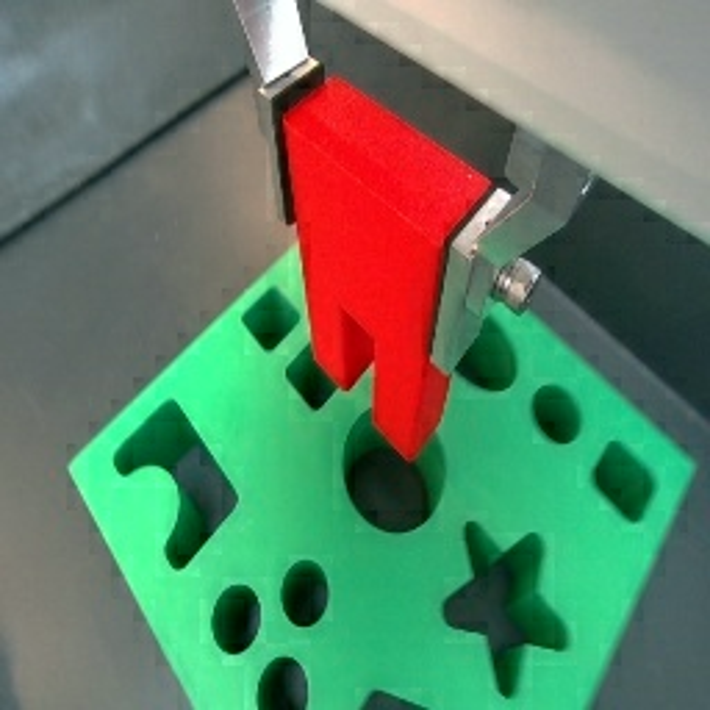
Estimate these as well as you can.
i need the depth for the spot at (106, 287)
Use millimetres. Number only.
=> 328
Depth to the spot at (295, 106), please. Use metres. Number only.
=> 0.132
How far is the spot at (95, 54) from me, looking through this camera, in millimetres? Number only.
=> 361
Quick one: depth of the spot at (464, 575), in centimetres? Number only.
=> 20.2
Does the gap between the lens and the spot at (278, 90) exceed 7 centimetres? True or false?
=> true
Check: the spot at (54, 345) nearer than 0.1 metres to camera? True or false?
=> false
